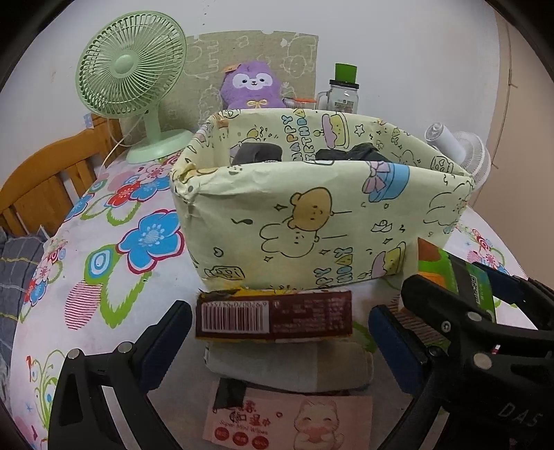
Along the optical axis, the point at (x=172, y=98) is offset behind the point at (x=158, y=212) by 19.0 centimetres.
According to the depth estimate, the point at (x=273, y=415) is 8.4 centimetres from the camera.
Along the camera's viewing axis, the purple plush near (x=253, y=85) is 37.0 centimetres out.
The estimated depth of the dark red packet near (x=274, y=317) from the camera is 8.7 centimetres.
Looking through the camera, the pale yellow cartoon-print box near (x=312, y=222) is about 9.8 centimetres away.
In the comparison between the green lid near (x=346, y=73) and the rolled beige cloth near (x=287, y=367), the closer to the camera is the rolled beige cloth.
